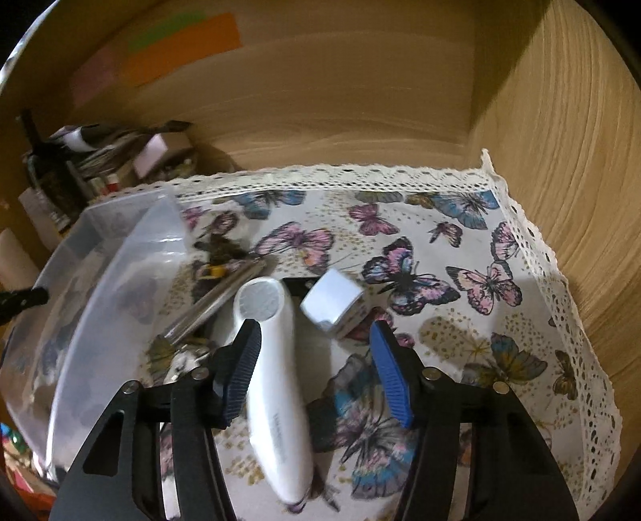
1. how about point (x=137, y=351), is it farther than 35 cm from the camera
no
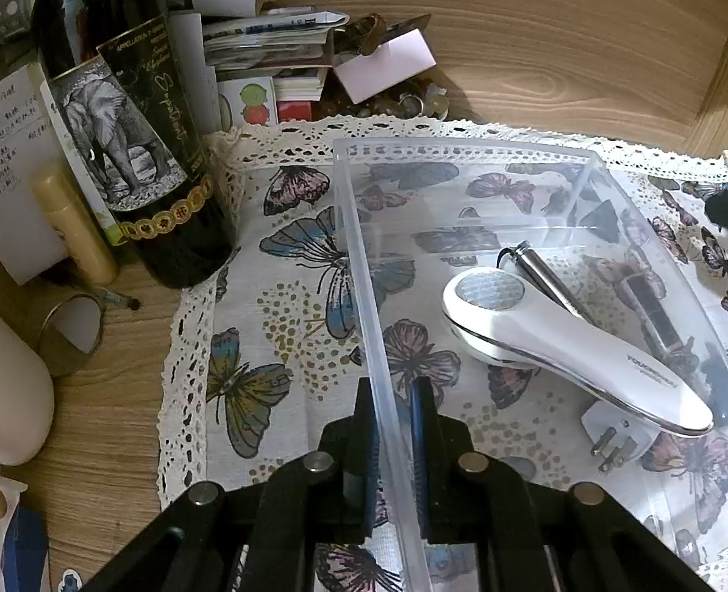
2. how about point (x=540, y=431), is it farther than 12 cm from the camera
yes
